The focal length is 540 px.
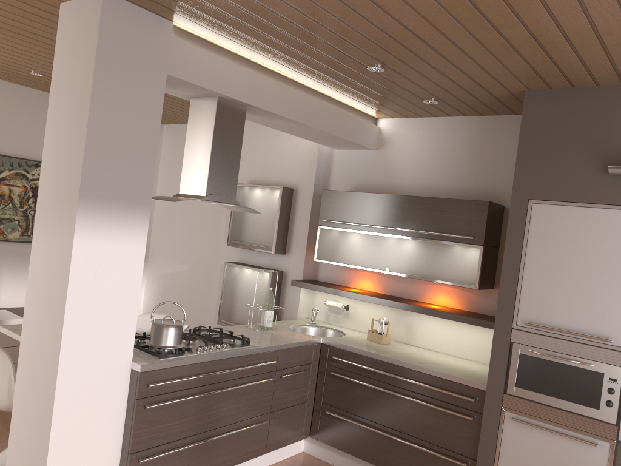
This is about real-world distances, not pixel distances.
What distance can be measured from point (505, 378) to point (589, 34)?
1.93 meters

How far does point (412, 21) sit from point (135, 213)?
1635 millimetres

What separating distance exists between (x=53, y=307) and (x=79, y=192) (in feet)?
1.89

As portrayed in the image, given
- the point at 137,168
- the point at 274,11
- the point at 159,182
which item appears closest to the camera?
the point at 274,11

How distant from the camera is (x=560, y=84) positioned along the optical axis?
302cm

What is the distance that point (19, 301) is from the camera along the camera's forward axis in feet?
17.1

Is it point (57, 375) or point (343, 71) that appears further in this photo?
point (343, 71)

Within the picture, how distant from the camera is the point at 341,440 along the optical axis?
3886mm

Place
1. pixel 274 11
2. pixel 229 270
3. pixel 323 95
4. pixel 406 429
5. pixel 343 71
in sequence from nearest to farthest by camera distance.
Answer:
pixel 274 11
pixel 343 71
pixel 406 429
pixel 323 95
pixel 229 270

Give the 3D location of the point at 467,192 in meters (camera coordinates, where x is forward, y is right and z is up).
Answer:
(4.01, 1.17, 0.30)

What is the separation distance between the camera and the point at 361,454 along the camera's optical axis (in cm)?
378

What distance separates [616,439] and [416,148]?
2417mm

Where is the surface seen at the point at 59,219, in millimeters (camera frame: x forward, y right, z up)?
(2603, -1214, 63)

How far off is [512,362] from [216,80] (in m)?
2.38

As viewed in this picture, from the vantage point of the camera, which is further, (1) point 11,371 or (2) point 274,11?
(1) point 11,371

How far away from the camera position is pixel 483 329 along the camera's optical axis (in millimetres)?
3876

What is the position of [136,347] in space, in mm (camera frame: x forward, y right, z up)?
(3097, -1004, -658)

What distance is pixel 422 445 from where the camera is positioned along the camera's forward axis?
11.5 ft

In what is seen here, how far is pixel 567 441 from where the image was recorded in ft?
9.71

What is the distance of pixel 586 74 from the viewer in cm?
281

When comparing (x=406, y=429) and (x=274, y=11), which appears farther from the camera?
(x=406, y=429)

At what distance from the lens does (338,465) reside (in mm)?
3943

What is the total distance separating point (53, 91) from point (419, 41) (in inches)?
73.1
